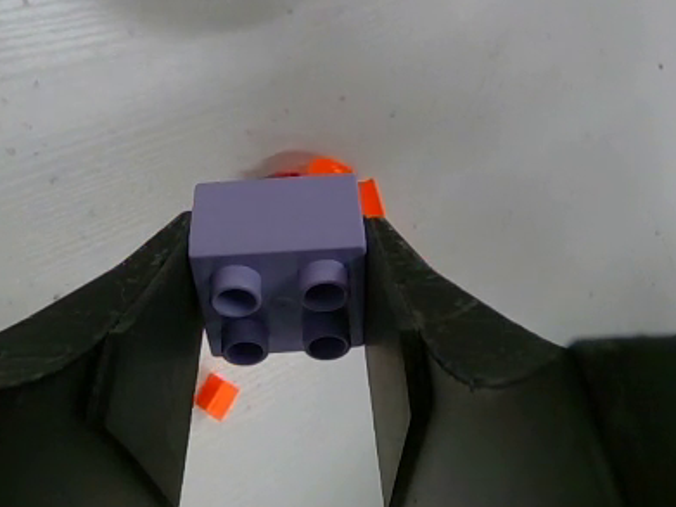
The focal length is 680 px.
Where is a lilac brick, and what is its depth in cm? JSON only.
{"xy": [279, 267], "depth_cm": 12.3}
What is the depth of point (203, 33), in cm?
31.8
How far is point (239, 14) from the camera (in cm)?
32.8
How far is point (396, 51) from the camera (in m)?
0.380
